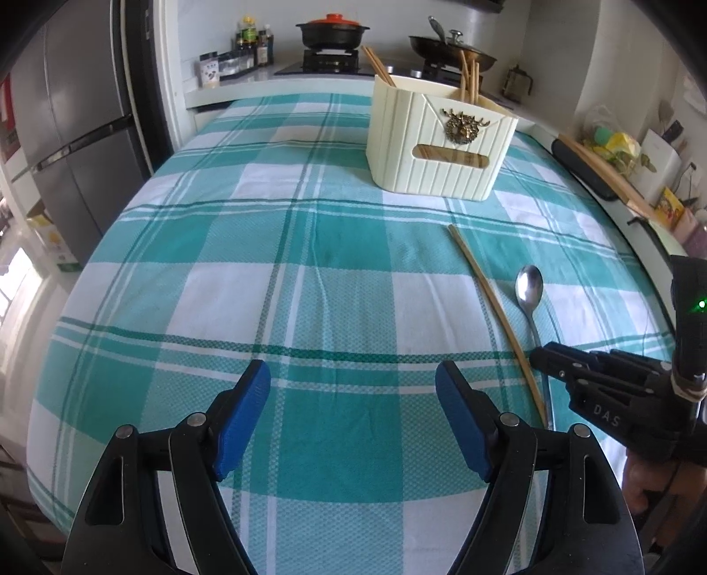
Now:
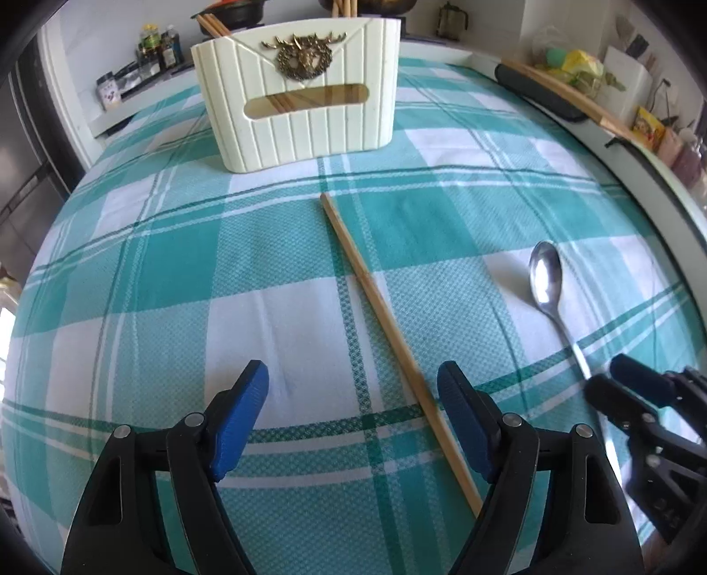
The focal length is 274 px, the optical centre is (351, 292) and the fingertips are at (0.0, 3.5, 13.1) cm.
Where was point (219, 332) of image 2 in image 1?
[402, 294]
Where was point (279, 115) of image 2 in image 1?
[433, 161]
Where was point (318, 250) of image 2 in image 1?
[458, 259]
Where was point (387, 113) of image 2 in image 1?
[492, 179]
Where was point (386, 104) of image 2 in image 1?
[494, 173]
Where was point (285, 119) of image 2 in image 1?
[435, 165]
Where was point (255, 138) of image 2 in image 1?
[411, 171]
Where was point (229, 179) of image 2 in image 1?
[381, 192]
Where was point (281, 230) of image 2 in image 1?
[434, 241]
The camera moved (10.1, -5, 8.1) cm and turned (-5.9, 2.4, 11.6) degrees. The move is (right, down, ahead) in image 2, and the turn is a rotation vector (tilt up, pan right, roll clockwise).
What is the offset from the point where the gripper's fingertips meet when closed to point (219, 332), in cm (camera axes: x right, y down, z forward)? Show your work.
In image 1: (402, 294)
Lens distortion: too large to triangulate
Depth by eye ≈ 13.5 cm
Right of the camera ≈ -7.2 cm
Down from the camera ≈ 2.2 cm
Offset = (right, down, depth) − fingertips = (-7.2, 2.2, 13.5) − (0.0, 3.5, 13.1) = (-7.2, -1.3, 0.4) cm
Between the fingers? no
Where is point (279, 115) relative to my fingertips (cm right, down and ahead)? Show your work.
In image 1: (433, 161)
Lens distortion: too large to triangulate
Depth by eye ≈ 17.4 cm
Right of the camera ≈ -5.5 cm
Down from the camera ≈ -13.7 cm
Offset = (right, down, depth) − fingertips = (-5.5, -13.7, 17.4) − (0.0, 3.5, 13.1) = (-5.5, -17.2, 4.3) cm
Between the fingers? no
